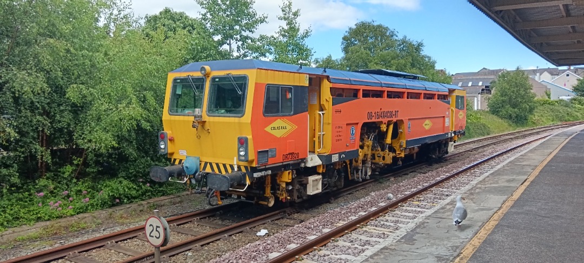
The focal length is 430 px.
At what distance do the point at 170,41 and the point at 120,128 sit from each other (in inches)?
121

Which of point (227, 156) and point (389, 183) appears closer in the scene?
point (227, 156)

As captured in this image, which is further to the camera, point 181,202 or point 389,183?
point 389,183

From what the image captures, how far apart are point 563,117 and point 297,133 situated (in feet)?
176

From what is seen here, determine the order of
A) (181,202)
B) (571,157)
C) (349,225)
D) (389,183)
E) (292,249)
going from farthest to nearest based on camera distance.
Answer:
(571,157) > (389,183) > (181,202) > (349,225) > (292,249)

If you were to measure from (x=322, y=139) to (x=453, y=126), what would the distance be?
10.3 m

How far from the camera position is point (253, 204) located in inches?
401

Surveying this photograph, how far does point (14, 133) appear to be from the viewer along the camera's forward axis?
25.8ft

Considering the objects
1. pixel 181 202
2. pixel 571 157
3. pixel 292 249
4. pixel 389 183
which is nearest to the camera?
pixel 292 249

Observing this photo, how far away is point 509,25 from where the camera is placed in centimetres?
1578

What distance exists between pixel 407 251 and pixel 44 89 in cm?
743

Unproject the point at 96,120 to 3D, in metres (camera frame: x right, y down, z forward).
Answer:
(-4.34, -0.25, 9.52)

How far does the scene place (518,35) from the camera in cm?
1700

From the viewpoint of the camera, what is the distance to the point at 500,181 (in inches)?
466

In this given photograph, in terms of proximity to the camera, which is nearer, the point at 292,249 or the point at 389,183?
the point at 292,249

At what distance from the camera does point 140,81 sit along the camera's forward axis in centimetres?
1041

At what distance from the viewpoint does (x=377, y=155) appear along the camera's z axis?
12.8 metres

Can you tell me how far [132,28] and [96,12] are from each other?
1501 mm

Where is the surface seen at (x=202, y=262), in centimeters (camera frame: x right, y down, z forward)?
(-139, 203, 668)

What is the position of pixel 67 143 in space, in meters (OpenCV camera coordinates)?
(-5.22, 0.28, 9.99)

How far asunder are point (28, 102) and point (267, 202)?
17.5 ft

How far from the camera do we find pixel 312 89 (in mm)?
9758

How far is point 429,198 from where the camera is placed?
10391 mm
